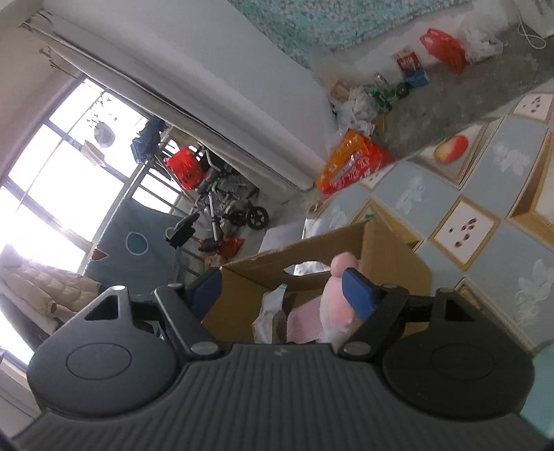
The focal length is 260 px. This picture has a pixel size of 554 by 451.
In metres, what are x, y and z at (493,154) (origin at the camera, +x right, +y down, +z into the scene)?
(0.245, -0.076, 0.217)

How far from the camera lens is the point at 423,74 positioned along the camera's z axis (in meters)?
1.130

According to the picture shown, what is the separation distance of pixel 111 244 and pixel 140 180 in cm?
76.7

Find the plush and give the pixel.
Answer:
(334, 305)

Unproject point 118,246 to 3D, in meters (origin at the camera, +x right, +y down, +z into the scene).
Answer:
(-1.548, 0.248, 2.085)

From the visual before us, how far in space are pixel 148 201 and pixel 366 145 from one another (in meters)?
2.246

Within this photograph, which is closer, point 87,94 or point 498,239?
point 498,239

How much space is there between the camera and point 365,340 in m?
0.061

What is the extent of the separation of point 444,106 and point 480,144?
101.7 cm

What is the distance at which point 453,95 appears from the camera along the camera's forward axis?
94.5cm

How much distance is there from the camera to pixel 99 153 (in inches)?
85.58

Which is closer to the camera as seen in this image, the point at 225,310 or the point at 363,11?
the point at 225,310

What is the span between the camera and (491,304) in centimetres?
16.2

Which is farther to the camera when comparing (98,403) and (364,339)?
(364,339)

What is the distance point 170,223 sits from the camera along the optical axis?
2.469 metres

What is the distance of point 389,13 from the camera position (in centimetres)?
93.5

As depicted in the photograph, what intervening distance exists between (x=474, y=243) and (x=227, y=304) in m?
0.345

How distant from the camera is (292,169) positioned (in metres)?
1.783
